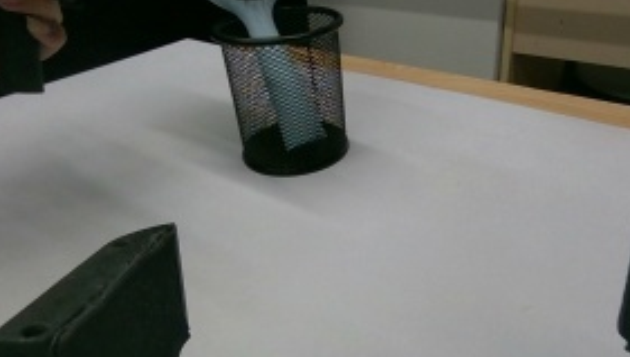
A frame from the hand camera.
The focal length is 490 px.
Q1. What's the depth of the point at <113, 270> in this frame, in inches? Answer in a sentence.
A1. The range from the camera to the point at <113, 270> is 2.9 in.

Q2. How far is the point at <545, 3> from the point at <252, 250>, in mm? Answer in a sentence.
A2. The direct distance between the point at <545, 3> and the point at <252, 250> works out to 1360 mm.

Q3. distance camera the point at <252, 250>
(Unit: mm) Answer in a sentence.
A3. The distance from the camera to the point at <252, 250> is 284 mm.

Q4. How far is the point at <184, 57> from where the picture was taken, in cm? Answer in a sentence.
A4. The range from the camera to the point at <184, 57> is 64.6 cm.

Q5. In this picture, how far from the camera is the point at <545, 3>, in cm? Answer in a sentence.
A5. Along the camera's viewing axis, the point at <545, 3> is 133.6 cm out.

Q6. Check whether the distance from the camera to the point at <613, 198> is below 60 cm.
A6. Yes

